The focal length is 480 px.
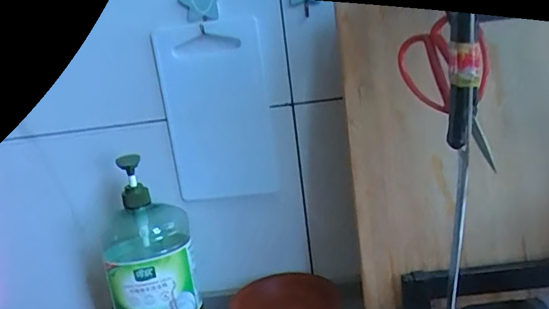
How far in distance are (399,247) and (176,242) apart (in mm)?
300

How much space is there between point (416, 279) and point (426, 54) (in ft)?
0.933

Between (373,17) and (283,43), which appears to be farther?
(283,43)

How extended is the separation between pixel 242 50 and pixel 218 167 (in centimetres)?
17.4

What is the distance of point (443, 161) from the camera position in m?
0.571

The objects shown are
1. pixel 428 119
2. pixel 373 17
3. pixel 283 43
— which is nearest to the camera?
pixel 428 119

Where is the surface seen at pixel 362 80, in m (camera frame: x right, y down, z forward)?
(0.111, -0.094, 0.605)

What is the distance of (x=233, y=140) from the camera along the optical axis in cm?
70.2

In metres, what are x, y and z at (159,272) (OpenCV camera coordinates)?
(-0.153, 0.156, 0.637)

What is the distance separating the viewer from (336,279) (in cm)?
68.3

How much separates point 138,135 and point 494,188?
0.495m

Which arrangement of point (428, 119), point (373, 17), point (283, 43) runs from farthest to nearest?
point (283, 43) > point (373, 17) > point (428, 119)

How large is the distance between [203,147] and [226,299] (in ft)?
0.754

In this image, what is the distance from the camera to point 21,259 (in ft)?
2.461

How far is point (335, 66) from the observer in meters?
0.627

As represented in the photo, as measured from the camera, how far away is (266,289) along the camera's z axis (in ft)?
2.260

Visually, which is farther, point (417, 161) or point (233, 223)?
point (233, 223)

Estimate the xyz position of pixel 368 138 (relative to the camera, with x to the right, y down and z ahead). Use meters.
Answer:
(0.119, -0.020, 0.608)

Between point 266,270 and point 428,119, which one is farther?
point 266,270

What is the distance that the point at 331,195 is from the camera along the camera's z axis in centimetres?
66.4

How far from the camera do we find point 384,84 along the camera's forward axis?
0.578 m

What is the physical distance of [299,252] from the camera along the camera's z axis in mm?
729

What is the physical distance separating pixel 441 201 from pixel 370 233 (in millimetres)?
98
